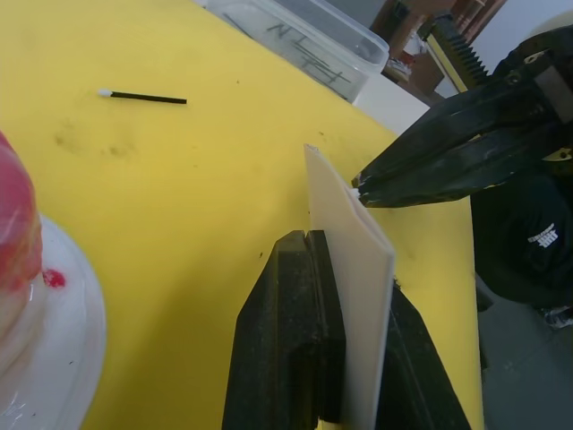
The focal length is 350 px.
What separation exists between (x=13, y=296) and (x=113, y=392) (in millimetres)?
55

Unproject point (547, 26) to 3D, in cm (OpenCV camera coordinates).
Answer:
(10.4, -7.6, 14.2)

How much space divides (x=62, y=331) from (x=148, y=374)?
0.109 feet

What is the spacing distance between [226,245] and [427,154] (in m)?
0.11

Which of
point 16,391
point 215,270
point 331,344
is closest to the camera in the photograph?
point 331,344

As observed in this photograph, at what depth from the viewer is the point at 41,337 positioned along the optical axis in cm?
10.3

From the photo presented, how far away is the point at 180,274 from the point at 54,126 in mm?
103

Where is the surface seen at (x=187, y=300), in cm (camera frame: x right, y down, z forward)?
(-4.3, 3.6, 14.9)

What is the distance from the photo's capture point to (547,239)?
888 mm

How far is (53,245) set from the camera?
12.6 centimetres

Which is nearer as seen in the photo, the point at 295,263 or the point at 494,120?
the point at 295,263

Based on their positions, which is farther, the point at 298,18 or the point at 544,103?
the point at 298,18

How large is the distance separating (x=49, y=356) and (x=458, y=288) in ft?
0.78

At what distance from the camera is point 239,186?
0.21m

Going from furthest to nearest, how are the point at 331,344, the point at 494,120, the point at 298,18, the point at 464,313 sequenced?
the point at 298,18, the point at 464,313, the point at 494,120, the point at 331,344

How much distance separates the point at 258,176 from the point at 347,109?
17.8 cm

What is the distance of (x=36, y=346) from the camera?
10.1cm

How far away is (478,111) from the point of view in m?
0.12

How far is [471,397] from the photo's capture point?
0.19m

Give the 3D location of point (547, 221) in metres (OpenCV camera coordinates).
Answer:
(0.645, 0.015, 0.876)

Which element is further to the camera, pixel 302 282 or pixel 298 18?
pixel 298 18

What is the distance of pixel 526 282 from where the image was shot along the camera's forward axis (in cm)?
95.1

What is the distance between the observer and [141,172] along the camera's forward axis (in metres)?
0.18
